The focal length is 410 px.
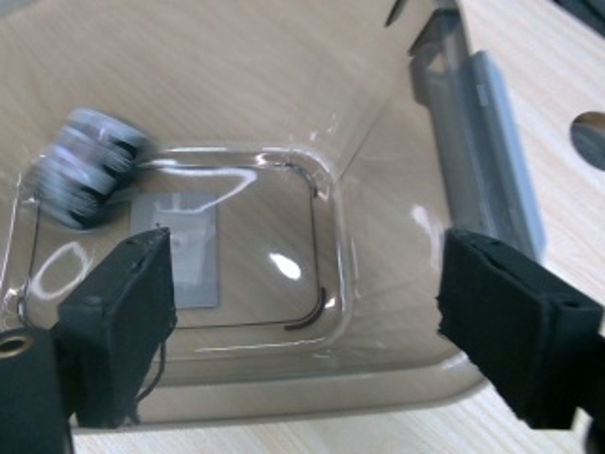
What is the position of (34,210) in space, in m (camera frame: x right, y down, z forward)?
(-0.160, -0.010, 0.234)

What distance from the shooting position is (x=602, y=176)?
0.299 m

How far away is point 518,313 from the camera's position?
0.248 ft

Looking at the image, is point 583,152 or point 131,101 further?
point 583,152

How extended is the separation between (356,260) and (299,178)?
6.3 cm

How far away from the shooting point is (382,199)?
10.60 inches

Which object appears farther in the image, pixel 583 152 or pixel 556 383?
pixel 583 152

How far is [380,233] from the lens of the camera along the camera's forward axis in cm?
26.2

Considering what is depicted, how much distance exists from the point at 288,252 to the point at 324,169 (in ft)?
0.202

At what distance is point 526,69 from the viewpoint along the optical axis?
0.323 meters

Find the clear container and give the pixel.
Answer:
(399, 235)

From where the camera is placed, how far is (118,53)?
277 millimetres

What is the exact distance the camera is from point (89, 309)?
0.061 metres

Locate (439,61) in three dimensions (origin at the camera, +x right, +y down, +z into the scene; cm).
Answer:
(4.9, -5.9, 15.1)

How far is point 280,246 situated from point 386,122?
0.118 m

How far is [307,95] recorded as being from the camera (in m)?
0.287

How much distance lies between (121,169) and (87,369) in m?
0.199

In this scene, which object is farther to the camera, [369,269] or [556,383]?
[369,269]
